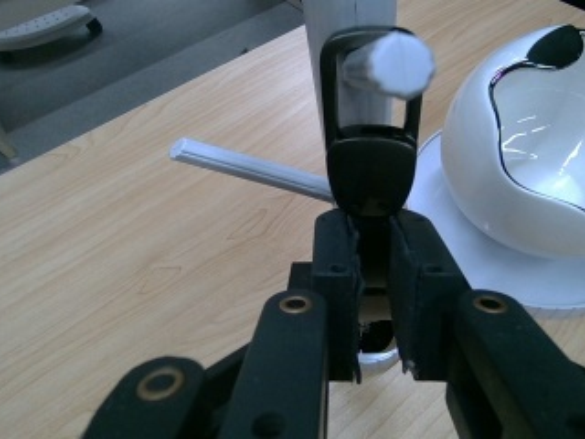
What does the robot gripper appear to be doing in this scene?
Handling a black loop-shaped item at a stand
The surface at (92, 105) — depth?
142.1 cm
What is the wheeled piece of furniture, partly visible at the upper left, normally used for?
Sitting
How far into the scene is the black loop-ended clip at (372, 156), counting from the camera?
9.2 cm
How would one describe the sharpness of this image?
Somewhat soft and grainy
